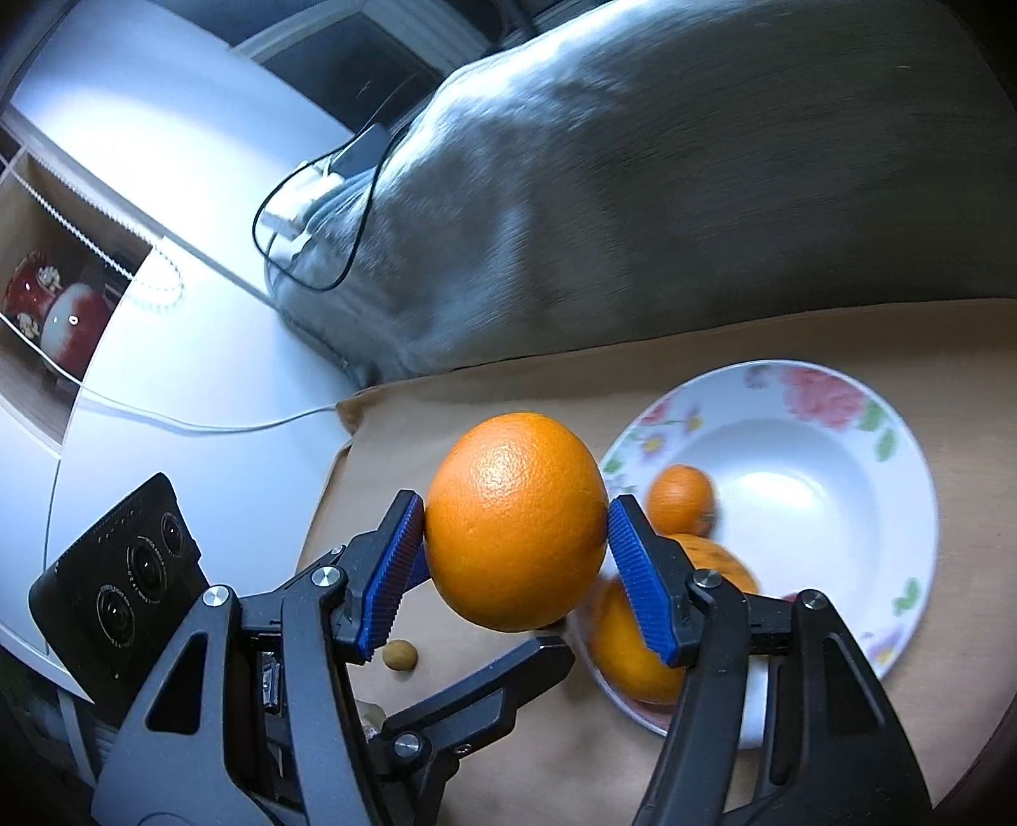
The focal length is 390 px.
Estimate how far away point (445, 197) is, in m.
0.188
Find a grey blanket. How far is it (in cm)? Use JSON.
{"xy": [658, 168], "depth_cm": 12.7}
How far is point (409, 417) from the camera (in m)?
0.422
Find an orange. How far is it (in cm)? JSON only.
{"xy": [517, 500], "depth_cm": 10.7}
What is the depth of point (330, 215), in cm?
23.8
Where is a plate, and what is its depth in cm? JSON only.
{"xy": [820, 477], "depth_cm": 13.8}
